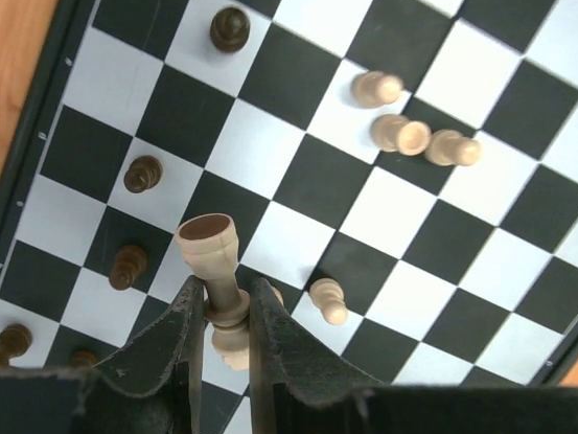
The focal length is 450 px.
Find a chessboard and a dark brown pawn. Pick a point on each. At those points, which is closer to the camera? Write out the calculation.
Chessboard: at (478, 254), depth ≈ 22.8 cm
Dark brown pawn: at (229, 29), depth ≈ 16.0 cm
Comparison: 16.0 < 22.8
Closer: dark brown pawn
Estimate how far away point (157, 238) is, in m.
0.223
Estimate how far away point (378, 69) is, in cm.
20.1
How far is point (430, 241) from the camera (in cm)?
22.5
